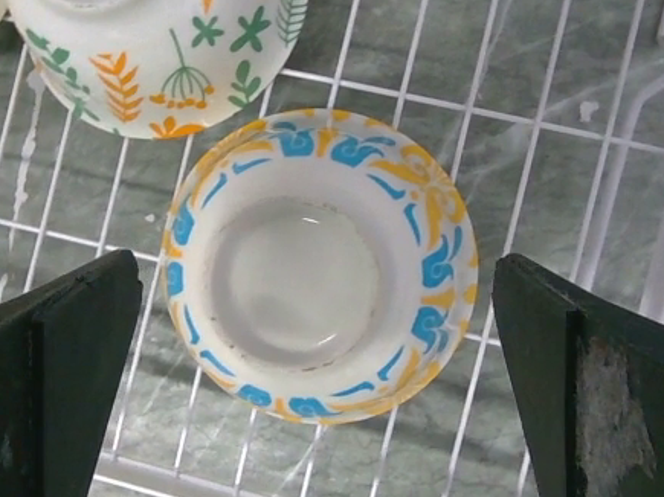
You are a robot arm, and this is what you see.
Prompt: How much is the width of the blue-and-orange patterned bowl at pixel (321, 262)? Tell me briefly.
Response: Just about 106 mm.

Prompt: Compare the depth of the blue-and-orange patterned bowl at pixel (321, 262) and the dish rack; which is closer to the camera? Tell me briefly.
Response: Going with the blue-and-orange patterned bowl.

